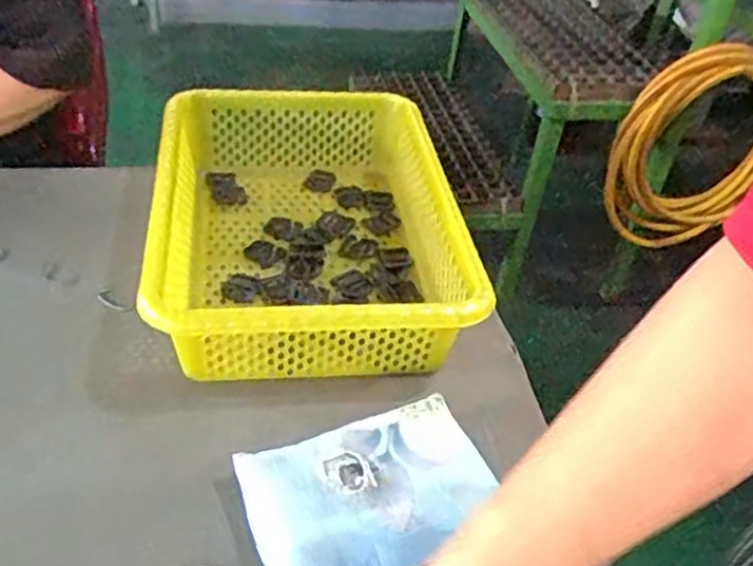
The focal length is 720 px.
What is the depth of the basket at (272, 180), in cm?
64.9
